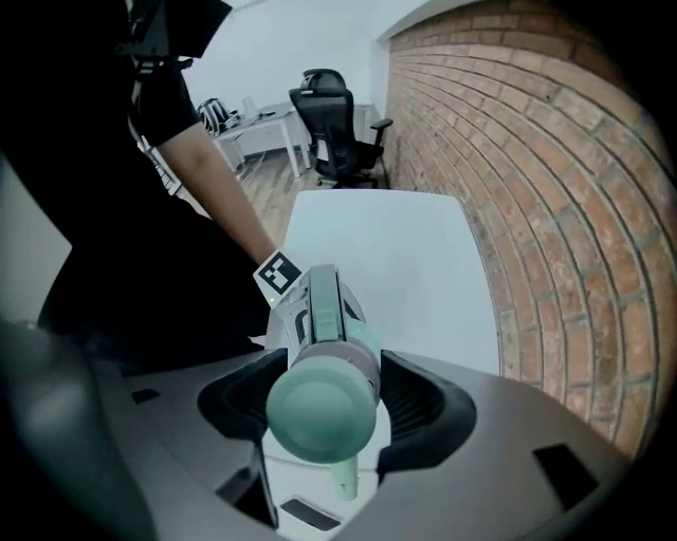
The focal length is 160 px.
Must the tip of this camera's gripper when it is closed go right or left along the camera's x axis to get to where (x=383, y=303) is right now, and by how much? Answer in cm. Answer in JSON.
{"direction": "right", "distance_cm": 12.4}

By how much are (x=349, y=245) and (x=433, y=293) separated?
251mm

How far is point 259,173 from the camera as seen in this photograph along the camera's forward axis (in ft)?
6.244

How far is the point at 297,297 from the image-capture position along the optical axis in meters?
0.265

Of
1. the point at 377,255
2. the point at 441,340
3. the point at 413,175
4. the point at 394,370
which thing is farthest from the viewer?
the point at 413,175

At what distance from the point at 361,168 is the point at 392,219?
3.197ft

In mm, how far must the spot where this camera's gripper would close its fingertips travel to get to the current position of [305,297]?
173

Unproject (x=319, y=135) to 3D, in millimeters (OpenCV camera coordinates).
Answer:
(-97, -975, 912)

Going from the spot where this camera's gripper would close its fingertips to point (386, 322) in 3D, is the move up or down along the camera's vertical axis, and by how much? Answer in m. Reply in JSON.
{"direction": "down", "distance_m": 0.057}

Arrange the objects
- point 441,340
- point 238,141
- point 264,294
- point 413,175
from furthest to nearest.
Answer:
point 238,141, point 413,175, point 441,340, point 264,294

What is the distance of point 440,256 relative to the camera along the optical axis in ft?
1.307

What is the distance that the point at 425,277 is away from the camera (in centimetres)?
37.9

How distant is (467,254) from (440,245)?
0.091 metres

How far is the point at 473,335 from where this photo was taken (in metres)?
0.308

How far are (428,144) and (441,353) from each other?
95.1 centimetres

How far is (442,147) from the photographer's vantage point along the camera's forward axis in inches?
20.23

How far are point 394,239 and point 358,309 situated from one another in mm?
256

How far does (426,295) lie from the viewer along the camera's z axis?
0.361 metres

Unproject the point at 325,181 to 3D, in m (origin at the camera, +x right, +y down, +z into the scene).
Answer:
(-0.096, -1.049, 1.645)

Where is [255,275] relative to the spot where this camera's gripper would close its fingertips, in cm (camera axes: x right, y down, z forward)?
(-11.5, -5.2, 12.8)

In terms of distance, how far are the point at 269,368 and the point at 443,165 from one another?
2.832 ft

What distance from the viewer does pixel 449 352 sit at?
30.3 centimetres

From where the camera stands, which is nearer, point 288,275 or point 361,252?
point 288,275

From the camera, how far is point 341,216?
1.569 feet

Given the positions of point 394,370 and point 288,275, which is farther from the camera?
point 288,275

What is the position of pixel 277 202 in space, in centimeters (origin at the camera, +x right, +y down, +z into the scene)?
(-61.4, -79.0, 161.0)

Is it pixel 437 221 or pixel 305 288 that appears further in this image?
pixel 437 221
